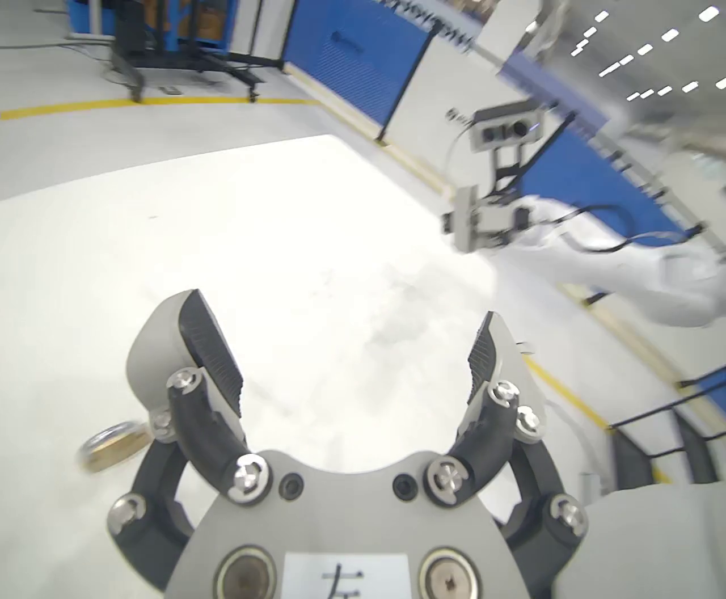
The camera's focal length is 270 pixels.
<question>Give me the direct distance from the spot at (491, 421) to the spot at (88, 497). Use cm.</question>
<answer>26.5 cm</answer>
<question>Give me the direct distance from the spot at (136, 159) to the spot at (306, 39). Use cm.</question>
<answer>247.1 cm</answer>
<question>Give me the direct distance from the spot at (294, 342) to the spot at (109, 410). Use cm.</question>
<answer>17.3 cm</answer>
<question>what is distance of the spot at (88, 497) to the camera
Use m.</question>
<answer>0.170 m</answer>
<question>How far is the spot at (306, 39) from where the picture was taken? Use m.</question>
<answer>2.639 m</answer>
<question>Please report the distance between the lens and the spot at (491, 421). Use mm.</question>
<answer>74 mm</answer>
